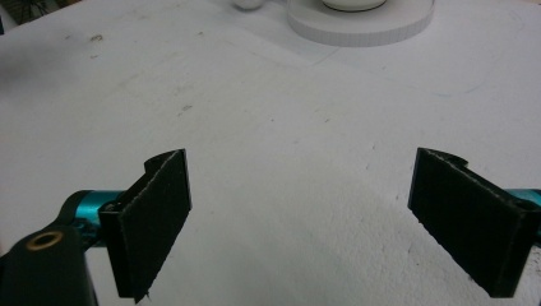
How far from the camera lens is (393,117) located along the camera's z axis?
0.206 m

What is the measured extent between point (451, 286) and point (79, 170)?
25.5 centimetres

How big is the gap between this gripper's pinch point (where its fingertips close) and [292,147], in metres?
0.088

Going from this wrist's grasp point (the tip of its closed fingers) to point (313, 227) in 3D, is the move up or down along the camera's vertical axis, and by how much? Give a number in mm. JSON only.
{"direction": "down", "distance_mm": 36}

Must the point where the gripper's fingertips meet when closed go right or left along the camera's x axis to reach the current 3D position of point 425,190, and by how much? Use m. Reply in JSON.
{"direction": "right", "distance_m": 0.043}

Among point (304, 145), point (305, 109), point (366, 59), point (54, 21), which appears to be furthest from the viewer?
point (54, 21)

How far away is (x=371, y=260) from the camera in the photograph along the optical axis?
5.56 inches

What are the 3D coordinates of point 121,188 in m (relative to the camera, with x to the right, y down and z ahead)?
(-0.106, 0.025, 0.198)

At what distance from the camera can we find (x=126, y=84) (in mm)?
290

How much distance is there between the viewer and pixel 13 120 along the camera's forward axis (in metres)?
0.278

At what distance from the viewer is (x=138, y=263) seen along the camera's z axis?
68mm

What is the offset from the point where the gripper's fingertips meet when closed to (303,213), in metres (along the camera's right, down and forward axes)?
(0.011, 0.030, 0.052)

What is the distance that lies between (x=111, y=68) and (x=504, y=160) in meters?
0.375

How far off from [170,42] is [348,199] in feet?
0.960

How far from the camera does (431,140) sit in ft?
0.618

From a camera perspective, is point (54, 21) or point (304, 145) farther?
point (54, 21)

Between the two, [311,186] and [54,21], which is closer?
[311,186]

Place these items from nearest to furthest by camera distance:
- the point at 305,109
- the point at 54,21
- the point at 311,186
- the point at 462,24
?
the point at 311,186 → the point at 305,109 → the point at 462,24 → the point at 54,21

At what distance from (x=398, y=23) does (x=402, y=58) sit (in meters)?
0.047

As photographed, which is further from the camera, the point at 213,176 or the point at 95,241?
the point at 213,176

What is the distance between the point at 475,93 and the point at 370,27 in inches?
4.66

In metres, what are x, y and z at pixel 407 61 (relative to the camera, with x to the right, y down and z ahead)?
(0.126, -0.084, 0.254)

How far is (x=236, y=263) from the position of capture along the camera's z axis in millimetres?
152

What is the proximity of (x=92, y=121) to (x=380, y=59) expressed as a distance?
10.85 inches

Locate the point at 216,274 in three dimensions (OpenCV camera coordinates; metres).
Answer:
(-0.029, 0.066, 0.150)

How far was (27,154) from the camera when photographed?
9.40 inches

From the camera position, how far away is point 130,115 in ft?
0.832
